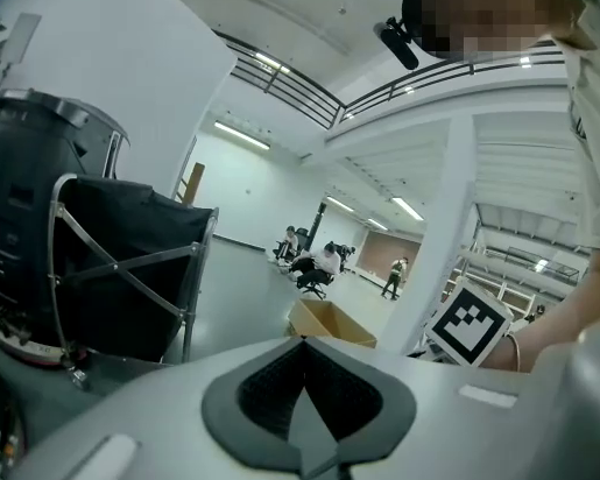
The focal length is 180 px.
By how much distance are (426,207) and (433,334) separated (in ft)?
16.266

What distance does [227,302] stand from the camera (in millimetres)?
1509

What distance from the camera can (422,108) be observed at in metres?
1.435

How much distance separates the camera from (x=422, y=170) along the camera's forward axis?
2.607 metres

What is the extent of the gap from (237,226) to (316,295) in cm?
235.2

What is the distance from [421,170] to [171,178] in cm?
347.9

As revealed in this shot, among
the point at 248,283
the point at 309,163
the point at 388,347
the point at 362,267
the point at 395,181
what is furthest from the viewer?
the point at 362,267

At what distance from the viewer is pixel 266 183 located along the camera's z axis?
405.1 cm

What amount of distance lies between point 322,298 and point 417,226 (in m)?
3.735

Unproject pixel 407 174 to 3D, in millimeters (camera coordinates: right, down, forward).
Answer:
(2032, -1286, 2967)

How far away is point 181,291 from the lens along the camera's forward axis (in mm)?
469

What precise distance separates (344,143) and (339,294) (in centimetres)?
289.9

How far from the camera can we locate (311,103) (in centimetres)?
309.8

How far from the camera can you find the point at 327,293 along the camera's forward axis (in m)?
3.474

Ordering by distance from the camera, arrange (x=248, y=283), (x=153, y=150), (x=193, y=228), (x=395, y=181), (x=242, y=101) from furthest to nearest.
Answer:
(x=395, y=181) > (x=242, y=101) > (x=248, y=283) > (x=153, y=150) > (x=193, y=228)

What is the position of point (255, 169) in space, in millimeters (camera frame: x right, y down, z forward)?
(-1019, -1633, 3890)

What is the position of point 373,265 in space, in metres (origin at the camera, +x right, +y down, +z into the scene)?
(2.296, 0.769, 5.208)

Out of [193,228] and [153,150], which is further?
[153,150]

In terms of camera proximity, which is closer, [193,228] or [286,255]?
[193,228]

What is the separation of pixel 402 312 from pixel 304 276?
2.024m

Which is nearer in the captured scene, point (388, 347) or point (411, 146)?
point (388, 347)

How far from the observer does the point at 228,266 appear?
244.5cm

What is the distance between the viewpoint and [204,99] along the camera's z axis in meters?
1.029
